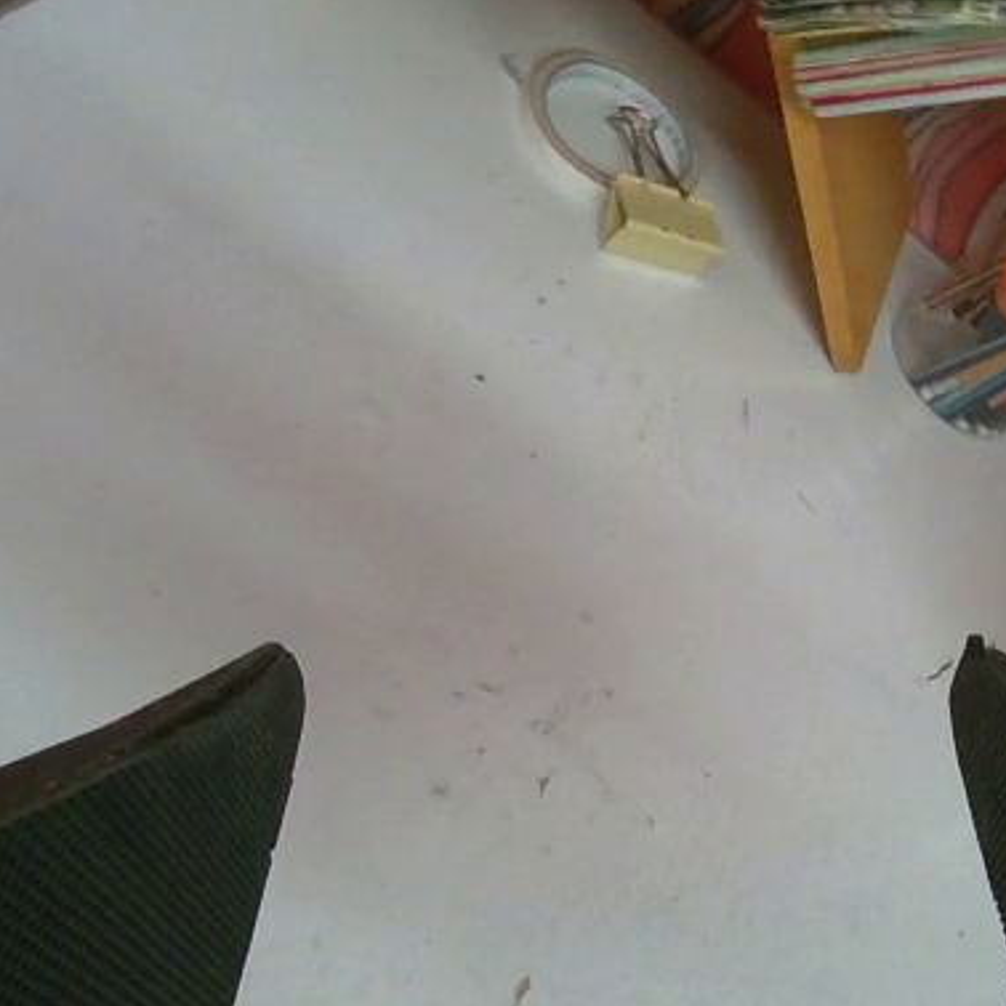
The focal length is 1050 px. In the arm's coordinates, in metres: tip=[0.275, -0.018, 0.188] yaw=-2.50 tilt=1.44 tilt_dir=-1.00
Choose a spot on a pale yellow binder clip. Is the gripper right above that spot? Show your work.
Pale yellow binder clip: pixel (658, 219)
Going straight down, the gripper lands at: (308, 905)
Error right in the image ≈ 0.098 m
Error up in the image ≈ 0.292 m
Image right, in the arm's axes = (cos(yaw), sin(yaw)) = (cos(-2.50), sin(-2.50)) = (-0.801, -0.598)
Image up, in the arm's axes = (-sin(yaw), cos(yaw)) = (0.598, -0.801)
Move = error right × image right + error up × image up = 0.098 × (-0.801, -0.598) + 0.292 × (0.598, -0.801) = (0.096, -0.292) m
New position = tip + move = (0.275, -0.018) + (0.096, -0.292) = (0.371, -0.310) m
Distance to move = √(0.096² + (-0.292)²) = 0.307 m
Lined up (within 0.02 m)? 0.307 ≥ 0.02, so no
